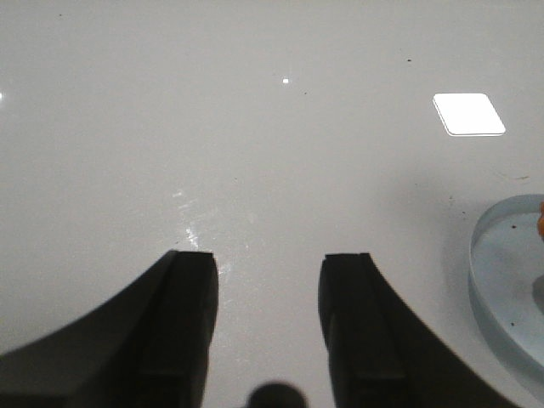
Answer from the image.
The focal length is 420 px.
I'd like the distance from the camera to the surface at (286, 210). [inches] around 15.9 in
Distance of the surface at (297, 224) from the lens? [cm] around 39.5 cm
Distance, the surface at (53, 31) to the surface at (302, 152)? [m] around 0.403 m
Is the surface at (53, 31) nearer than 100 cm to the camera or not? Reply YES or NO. YES
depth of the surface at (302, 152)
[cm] around 45.7 cm
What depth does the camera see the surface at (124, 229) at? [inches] around 15.1 in
